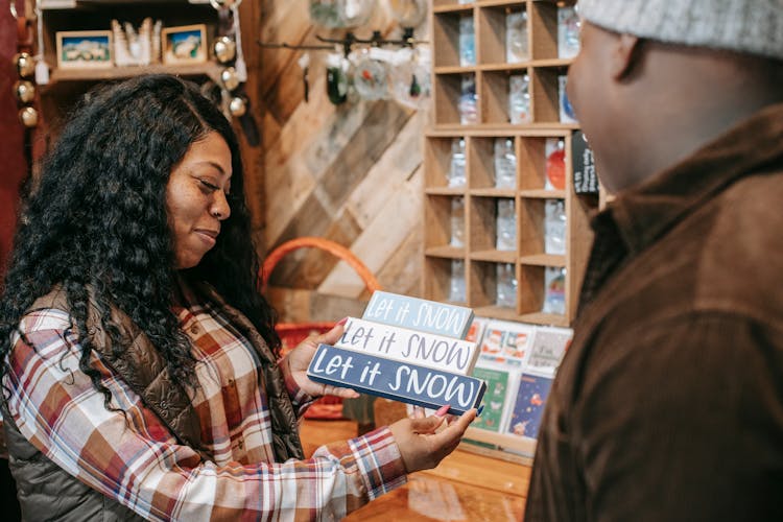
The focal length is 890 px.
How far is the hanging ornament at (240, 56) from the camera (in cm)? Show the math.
Endpoints: (236, 0), (241, 82)
True size ~ 27.1 cm
Apparent size = sqrt((241 - 236)**2 + (82 - 0)**2) = 82 px
Distance = focal length * true size / apparent size = 890 * 27.1 / 82 = 294.1 cm
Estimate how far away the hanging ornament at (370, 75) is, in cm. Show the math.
Endpoints: (366, 49), (366, 100)
True size ~ 17.2 cm
Apparent size = 100 - 49 = 51 px
Distance = focal length * true size / apparent size = 890 * 17.2 / 51 = 300.2 cm
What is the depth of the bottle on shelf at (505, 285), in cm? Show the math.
Endpoints: (506, 263), (506, 307)
True size ~ 14.0 cm
Apparent size = 307 - 263 = 44 px
Distance = focal length * true size / apparent size = 890 * 14.0 / 44 = 283.2 cm
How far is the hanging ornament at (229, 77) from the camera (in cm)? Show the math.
Endpoints: (225, 68), (234, 90)
True size ~ 7.7 cm
Apparent size = sqrt((234 - 225)**2 + (90 - 68)**2) = 24 px
Distance = focal length * true size / apparent size = 890 * 7.7 / 24 = 285.5 cm
